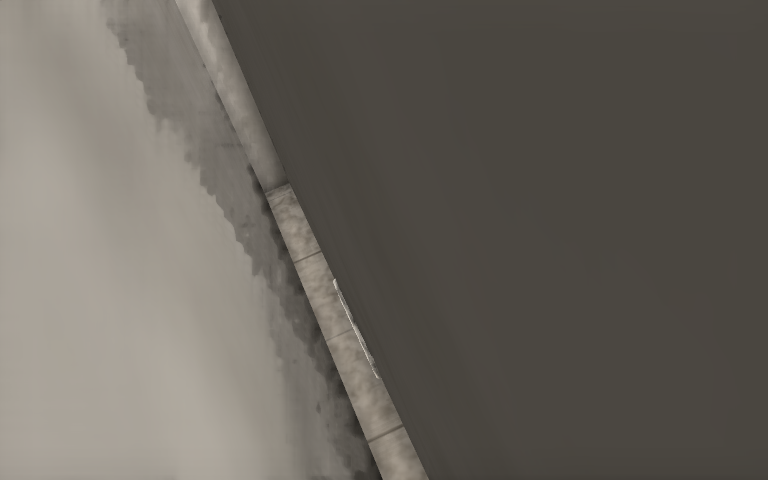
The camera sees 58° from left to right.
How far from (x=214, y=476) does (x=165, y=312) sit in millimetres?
55

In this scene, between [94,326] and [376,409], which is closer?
[94,326]

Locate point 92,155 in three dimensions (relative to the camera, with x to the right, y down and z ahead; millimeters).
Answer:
(-90, -26, 216)

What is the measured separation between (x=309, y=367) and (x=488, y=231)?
0.625m

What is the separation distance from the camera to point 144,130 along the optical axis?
1.121ft

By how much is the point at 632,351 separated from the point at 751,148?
0.056 metres

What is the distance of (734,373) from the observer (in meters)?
0.085

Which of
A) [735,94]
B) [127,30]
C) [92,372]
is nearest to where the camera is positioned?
[735,94]

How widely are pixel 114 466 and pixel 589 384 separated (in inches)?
3.69

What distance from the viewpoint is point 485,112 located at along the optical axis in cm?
13.3

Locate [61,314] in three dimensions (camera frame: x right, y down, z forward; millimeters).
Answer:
(-63, 15, 135)

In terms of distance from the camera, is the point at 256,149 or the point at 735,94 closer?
the point at 735,94

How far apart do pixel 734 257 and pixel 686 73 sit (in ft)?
0.068

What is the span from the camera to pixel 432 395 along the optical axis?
0.512m

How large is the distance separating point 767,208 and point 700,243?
14 millimetres

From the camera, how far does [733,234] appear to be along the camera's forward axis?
7.3 cm

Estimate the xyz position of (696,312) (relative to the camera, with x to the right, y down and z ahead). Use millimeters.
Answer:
(40, 9, 88)

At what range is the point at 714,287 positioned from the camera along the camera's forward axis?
0.081 meters

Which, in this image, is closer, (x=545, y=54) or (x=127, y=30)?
(x=545, y=54)

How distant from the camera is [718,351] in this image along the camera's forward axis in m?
0.087

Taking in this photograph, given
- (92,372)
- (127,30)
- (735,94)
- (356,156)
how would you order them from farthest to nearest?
(127,30) → (356,156) → (92,372) → (735,94)

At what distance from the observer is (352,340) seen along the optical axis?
1.803 m

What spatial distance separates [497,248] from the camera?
16.6 centimetres
